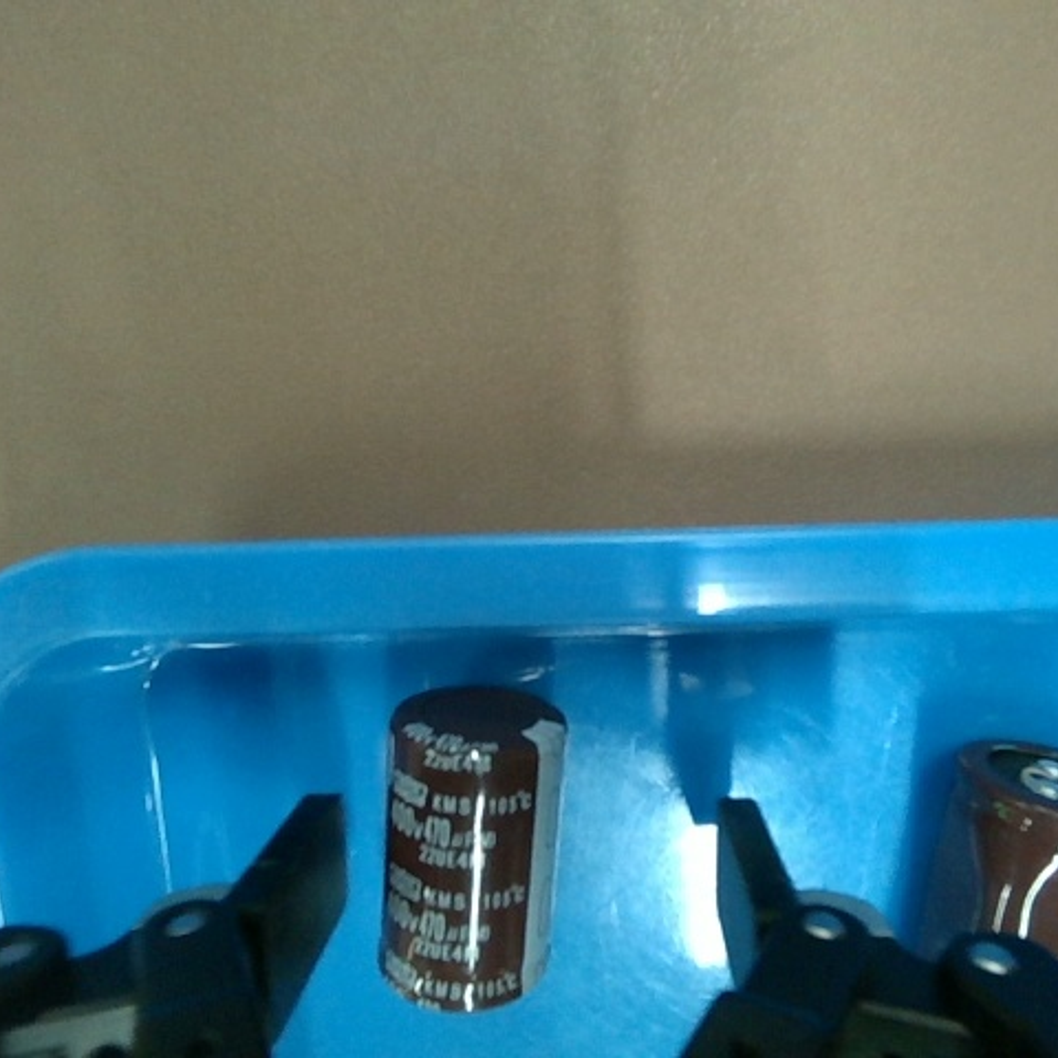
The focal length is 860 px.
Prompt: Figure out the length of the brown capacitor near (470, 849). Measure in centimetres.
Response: Around 5.2 centimetres

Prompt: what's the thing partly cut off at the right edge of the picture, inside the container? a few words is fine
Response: a brown capacitor

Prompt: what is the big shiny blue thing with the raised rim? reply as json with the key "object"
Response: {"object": "plastic tray"}

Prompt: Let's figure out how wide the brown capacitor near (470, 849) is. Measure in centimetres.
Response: Around 2.7 centimetres

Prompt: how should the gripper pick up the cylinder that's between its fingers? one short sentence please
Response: close the fingers gently around its sides and lift it straight up.

